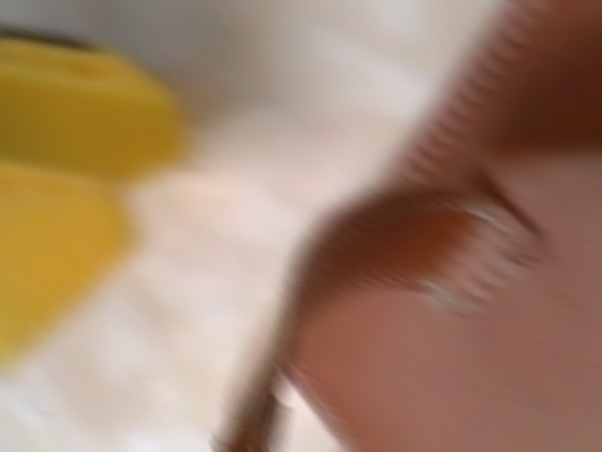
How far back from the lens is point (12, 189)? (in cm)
16.4 cm
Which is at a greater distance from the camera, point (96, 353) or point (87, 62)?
point (96, 353)
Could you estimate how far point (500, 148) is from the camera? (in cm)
13.4 cm
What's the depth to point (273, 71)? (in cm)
20.2 cm
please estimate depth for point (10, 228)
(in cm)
15.8 cm
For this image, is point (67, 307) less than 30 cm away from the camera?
yes
